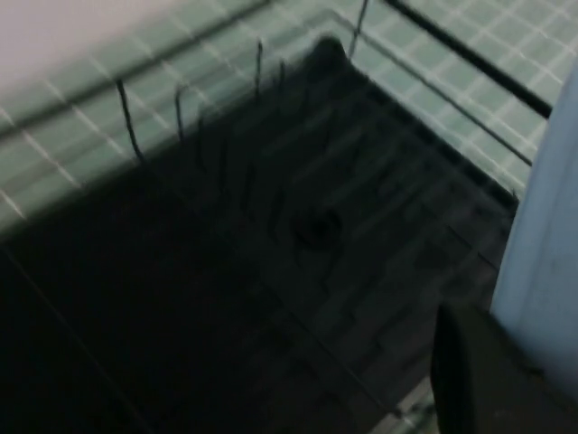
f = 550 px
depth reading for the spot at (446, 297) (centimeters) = 41.4
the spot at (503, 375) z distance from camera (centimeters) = 8.1
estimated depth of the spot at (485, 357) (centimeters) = 8.7
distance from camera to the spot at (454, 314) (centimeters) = 10.4
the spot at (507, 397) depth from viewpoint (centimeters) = 7.5
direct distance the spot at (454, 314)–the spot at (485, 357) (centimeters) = 1.7
